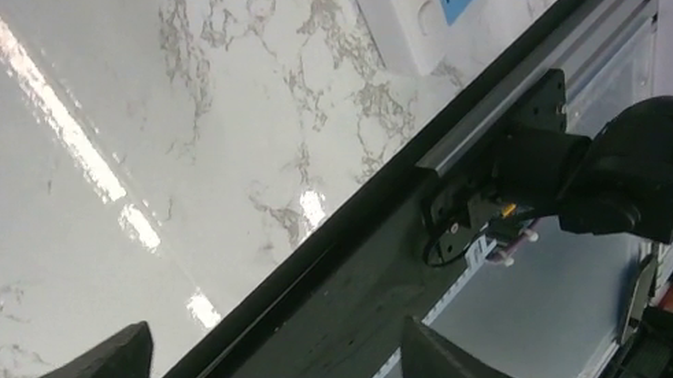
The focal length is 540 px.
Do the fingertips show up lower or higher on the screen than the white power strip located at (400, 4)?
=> lower
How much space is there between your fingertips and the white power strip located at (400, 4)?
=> about 227 mm
